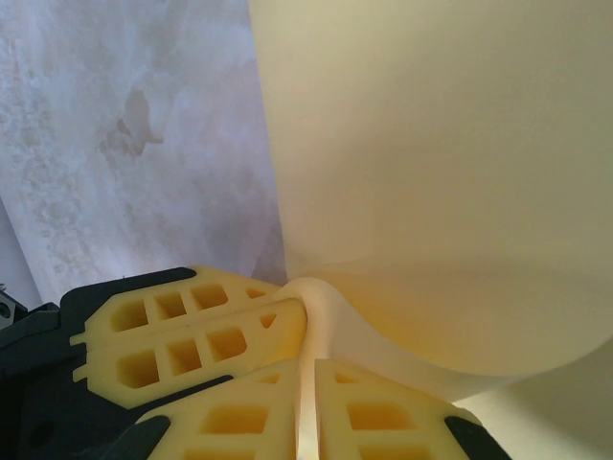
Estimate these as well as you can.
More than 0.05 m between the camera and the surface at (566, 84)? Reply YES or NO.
YES
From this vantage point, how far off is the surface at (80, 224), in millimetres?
Approx. 291 mm
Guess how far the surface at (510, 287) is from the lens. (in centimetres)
Approx. 7.6 cm
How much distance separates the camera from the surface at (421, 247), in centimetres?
Approx. 8.7 cm
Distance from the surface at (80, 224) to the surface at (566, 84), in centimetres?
Approx. 31.8 cm
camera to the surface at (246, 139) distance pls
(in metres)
Approx. 0.124 m
